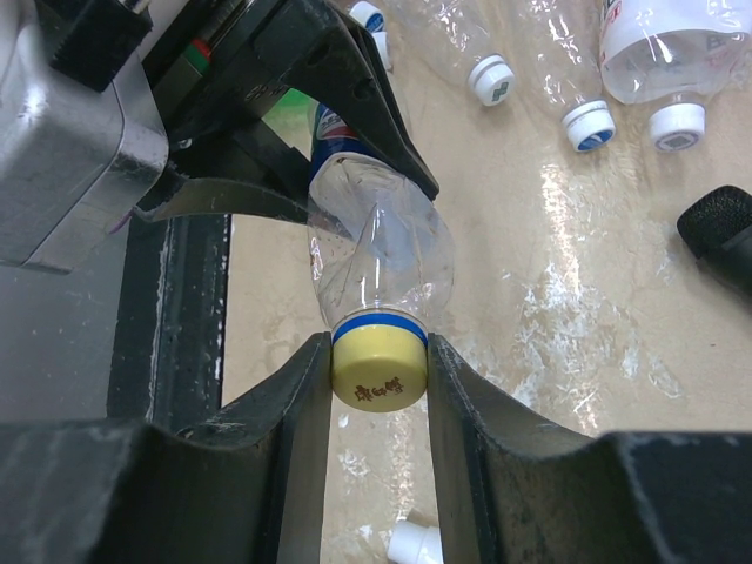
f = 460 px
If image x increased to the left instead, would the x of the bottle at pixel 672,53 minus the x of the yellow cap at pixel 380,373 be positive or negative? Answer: Negative
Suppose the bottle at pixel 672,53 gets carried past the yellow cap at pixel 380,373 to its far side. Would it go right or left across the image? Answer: Left
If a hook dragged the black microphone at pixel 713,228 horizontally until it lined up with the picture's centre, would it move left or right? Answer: Left
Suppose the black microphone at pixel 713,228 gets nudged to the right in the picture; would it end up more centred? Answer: No
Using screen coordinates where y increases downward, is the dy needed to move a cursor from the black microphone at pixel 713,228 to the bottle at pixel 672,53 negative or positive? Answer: Negative
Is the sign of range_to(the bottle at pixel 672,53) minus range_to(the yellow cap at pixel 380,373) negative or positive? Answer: Positive
